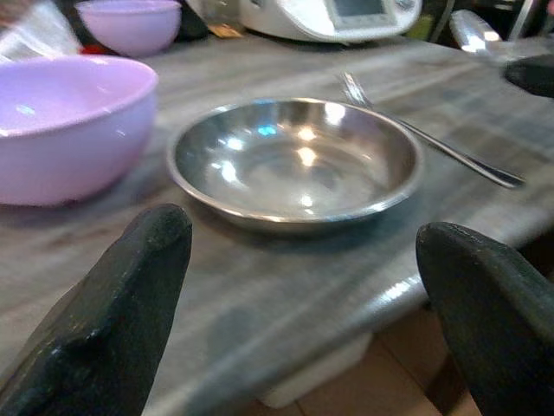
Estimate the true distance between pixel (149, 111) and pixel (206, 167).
Roughly 0.048 m in a straight line.
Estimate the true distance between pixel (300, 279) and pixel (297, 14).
Roughly 0.460 m in a straight line.
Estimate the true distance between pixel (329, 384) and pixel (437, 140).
Roughly 0.747 m in a straight line.
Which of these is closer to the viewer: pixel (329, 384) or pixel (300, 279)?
Pixel (300, 279) is nearer the lens.
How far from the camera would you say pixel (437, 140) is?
It's 0.290 m away.
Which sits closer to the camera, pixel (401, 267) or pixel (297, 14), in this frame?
Pixel (401, 267) is closest.
